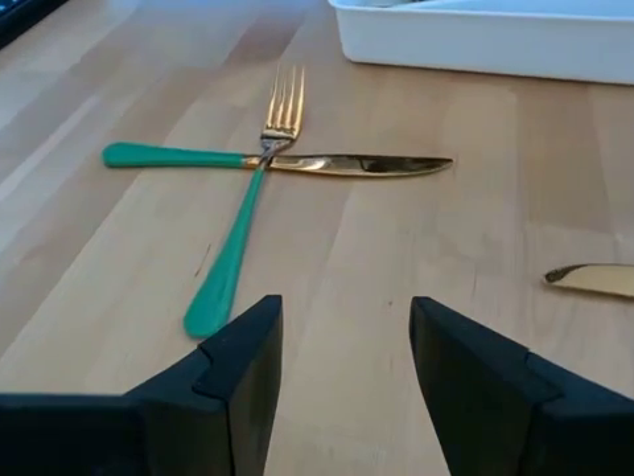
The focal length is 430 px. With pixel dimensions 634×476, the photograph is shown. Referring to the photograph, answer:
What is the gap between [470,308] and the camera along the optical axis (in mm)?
209

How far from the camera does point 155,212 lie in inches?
10.32

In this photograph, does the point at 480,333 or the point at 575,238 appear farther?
the point at 575,238

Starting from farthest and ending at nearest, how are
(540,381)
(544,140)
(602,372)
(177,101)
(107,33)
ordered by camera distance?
(107,33) > (177,101) > (544,140) > (602,372) > (540,381)

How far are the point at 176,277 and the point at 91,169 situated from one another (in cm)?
12.3

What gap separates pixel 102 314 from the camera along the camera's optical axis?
0.218 meters

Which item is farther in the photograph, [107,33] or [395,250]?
[107,33]

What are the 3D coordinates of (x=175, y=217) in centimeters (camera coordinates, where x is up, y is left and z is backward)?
(1.3, 8.7, -25.9)

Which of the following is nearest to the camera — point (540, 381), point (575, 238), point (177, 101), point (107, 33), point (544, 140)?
point (540, 381)

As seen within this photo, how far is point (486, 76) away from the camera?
333mm

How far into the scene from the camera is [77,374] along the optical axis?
0.197 metres

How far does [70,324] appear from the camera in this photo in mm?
215

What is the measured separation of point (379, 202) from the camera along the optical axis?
0.839 ft

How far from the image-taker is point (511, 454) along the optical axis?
63 mm

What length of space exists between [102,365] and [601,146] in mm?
316

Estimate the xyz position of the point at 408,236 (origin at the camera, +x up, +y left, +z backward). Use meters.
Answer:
(0.001, -0.050, -0.239)

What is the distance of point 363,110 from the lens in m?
0.315

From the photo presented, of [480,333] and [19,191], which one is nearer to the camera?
[480,333]

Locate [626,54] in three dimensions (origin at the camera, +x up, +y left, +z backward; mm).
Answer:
(121, -205, -292)

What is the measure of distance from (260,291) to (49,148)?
8.48 inches

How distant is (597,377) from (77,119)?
377 millimetres

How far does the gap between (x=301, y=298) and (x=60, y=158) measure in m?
0.218

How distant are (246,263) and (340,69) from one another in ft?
0.657
